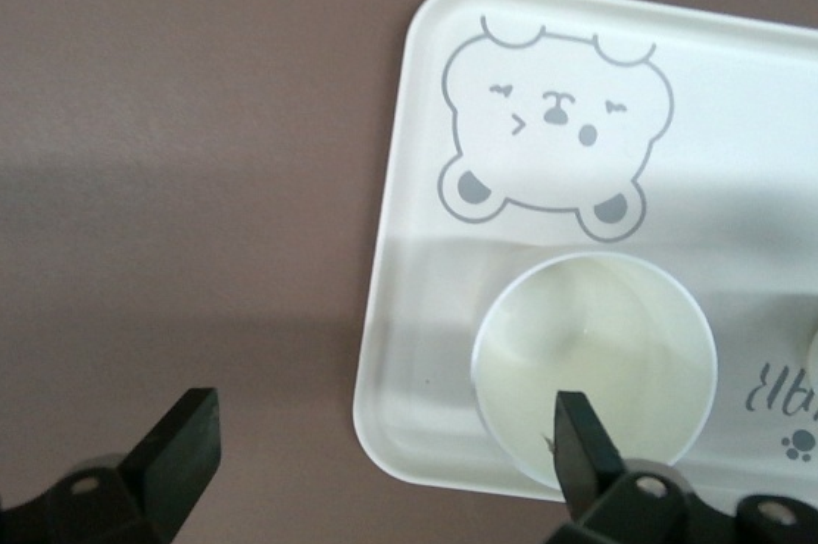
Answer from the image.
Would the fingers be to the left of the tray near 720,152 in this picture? yep
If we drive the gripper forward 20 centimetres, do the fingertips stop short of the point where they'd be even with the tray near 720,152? nope
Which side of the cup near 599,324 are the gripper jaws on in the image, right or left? left
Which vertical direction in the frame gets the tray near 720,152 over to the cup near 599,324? down
